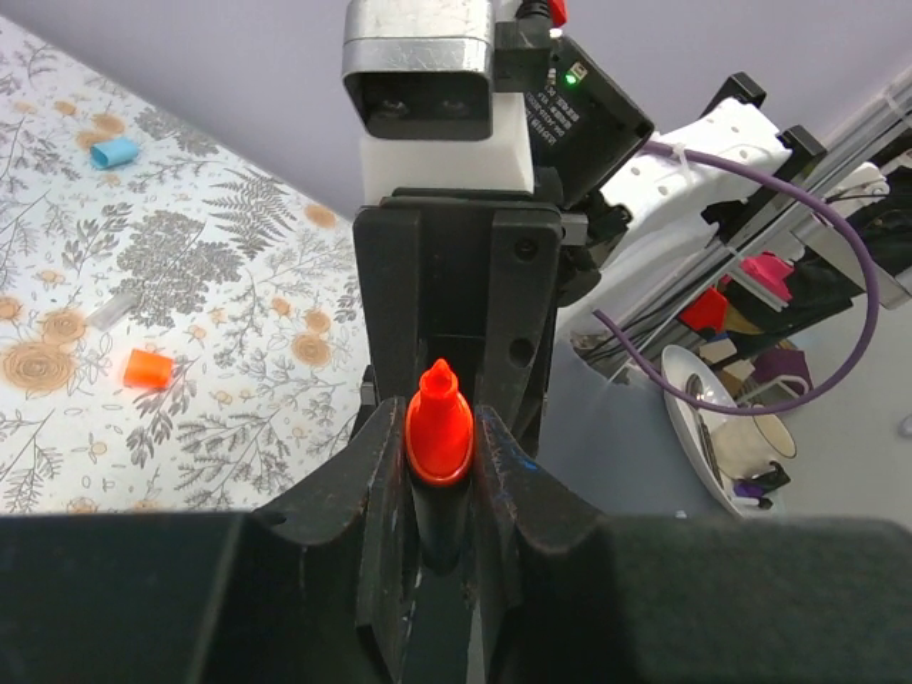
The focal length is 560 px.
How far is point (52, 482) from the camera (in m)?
0.355
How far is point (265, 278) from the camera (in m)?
0.569
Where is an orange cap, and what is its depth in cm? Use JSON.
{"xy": [438, 419], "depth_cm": 12.1}
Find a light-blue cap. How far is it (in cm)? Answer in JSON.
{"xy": [111, 153], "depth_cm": 53.8}
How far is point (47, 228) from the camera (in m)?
0.468
